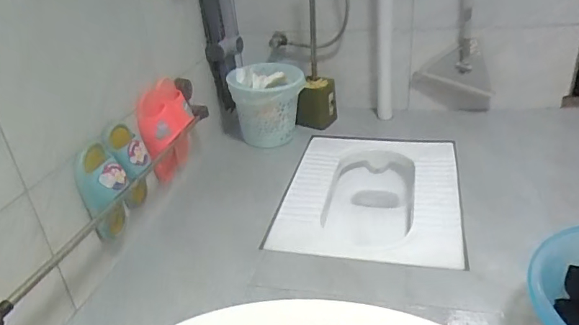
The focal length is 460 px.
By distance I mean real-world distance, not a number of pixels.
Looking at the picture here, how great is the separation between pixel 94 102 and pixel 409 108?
39.42 inches

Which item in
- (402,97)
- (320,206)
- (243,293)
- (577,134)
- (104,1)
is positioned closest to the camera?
(243,293)

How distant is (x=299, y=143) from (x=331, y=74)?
37.1cm

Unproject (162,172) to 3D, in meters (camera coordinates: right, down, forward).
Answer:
(-0.308, 0.025, 1.119)

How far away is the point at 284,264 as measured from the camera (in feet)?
3.195

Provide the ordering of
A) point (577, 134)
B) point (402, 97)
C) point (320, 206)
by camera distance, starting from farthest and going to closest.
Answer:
1. point (402, 97)
2. point (577, 134)
3. point (320, 206)

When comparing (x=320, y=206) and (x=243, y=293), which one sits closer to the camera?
(x=243, y=293)

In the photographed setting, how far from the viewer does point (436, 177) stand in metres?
1.258

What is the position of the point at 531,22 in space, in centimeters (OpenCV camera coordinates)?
(75.3, -43.6, 144.0)

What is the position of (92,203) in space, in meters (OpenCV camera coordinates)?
(-0.372, 0.078, 0.873)

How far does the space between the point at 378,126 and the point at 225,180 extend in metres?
0.549

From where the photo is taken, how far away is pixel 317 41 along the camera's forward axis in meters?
1.625

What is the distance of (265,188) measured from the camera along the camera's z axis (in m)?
1.292

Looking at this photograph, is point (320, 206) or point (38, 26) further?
point (320, 206)

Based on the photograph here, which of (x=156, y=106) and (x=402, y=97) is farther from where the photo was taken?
(x=402, y=97)

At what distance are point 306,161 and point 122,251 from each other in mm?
598

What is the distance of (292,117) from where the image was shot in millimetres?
1447

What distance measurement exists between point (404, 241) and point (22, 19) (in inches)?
35.51

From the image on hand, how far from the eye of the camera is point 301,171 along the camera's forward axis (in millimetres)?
1329

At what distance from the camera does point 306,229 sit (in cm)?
109.8

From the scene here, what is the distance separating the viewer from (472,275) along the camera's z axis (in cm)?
91.3

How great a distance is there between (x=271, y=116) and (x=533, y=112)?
83.5 cm

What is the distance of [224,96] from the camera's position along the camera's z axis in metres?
1.496
